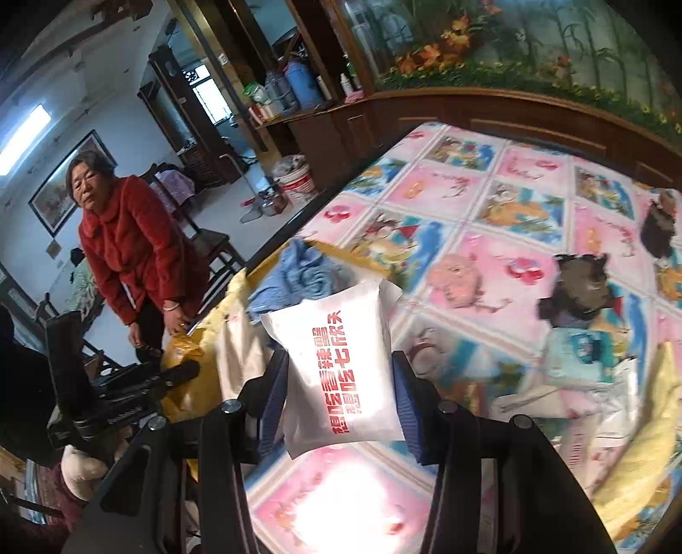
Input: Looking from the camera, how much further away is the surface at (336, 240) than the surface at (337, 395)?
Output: 27.5 centimetres
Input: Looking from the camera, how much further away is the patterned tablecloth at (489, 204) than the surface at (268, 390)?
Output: 23.1 centimetres
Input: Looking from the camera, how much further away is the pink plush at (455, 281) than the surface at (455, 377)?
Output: 3.4 centimetres
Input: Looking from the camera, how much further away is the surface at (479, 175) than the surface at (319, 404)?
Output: 25.9 centimetres
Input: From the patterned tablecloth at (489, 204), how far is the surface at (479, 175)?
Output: 8.8 centimetres
